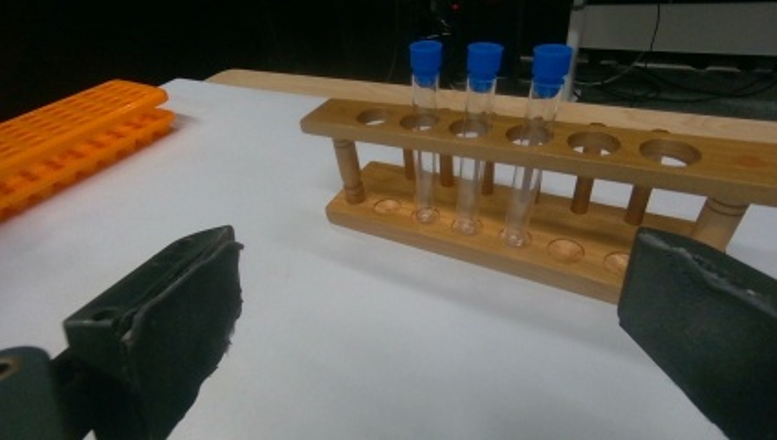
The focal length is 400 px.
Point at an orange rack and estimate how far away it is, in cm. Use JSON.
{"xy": [63, 142], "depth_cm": 38.4}
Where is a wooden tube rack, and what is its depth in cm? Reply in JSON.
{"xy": [721, 169], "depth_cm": 15.8}
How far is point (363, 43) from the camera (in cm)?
151.9
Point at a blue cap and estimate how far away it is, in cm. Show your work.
Position in the image: (427, 48)
Opposite edges: (425, 41), (425, 85)
Apparent size = 85 − 41 = 44 px
Actual size ≈ 2.1 cm
Depth = focal length × actual size / apparent size = 400 × 2.1 / 44 = 19.1 cm
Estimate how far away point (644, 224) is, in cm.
23.7
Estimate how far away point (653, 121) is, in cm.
38.4
